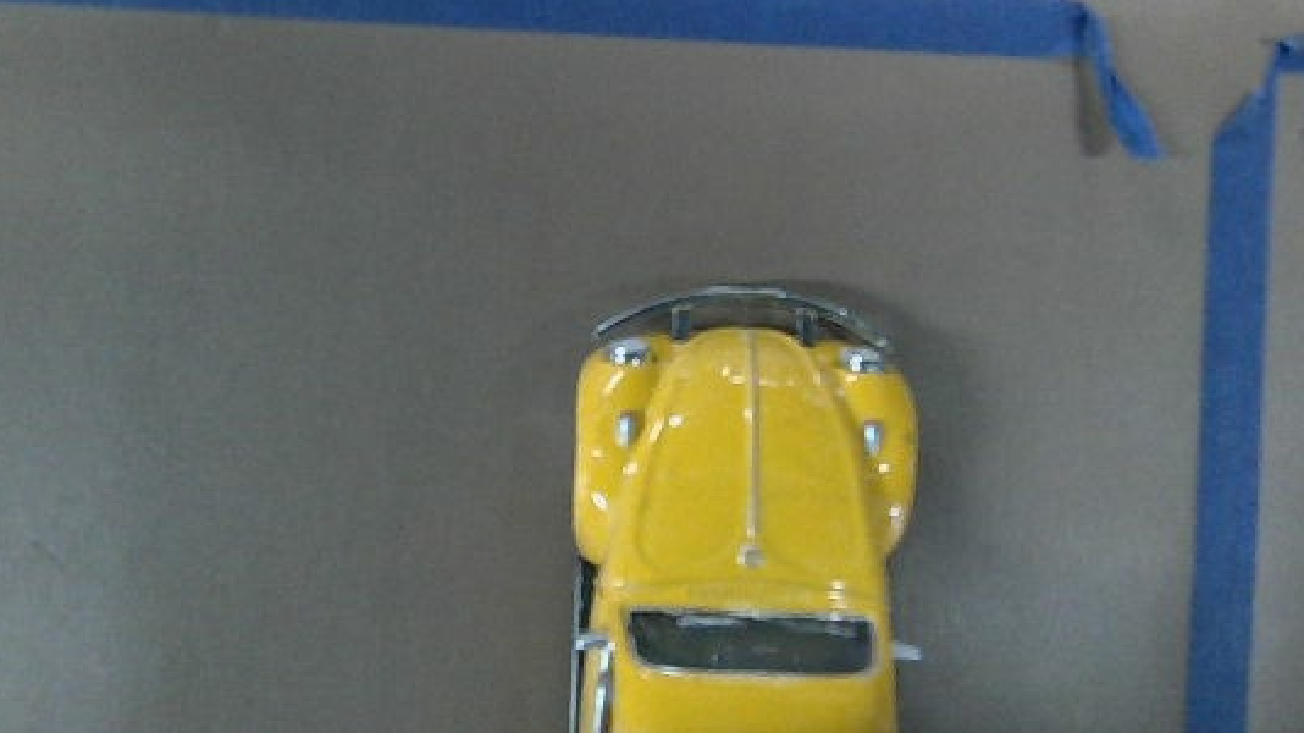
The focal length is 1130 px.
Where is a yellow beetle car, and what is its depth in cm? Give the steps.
Location: (743, 458)
Opposite edges: (578, 638), (893, 642)
Size in pixels = √((893 − 578)² + (642 − 638)²) = 315 px
True size ≈ 4.0 cm
Distance = focal length × true size ÷ size in pixels = 1130 × 4.0 ÷ 315 = 14.3 cm
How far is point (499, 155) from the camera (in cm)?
17.9
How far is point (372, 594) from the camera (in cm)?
17.9
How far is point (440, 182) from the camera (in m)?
0.18
